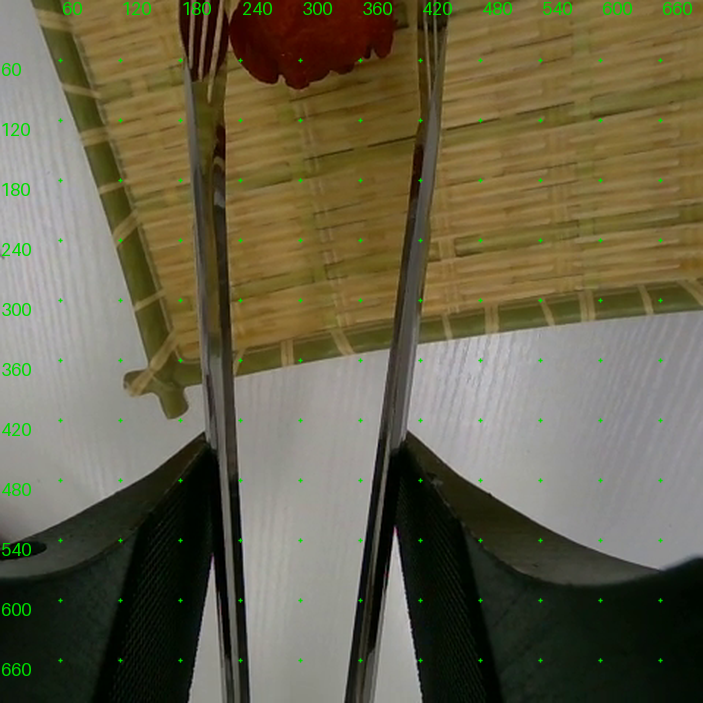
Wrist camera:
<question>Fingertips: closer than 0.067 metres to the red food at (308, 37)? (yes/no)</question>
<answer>No.</answer>
